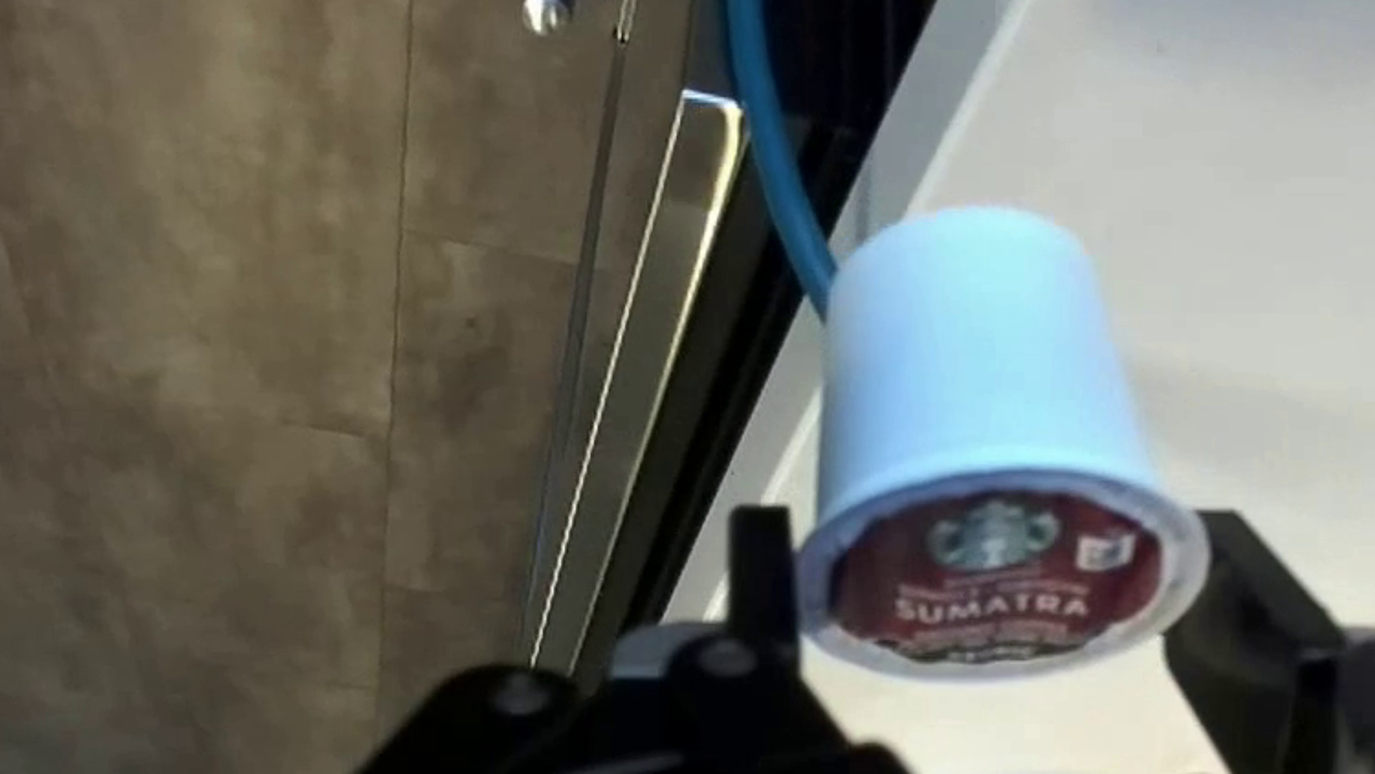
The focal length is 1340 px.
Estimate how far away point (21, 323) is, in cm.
174.2
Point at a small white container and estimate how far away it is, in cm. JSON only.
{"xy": [1003, 558], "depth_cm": 15.3}
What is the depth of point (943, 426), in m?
0.14
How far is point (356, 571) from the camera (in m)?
2.23
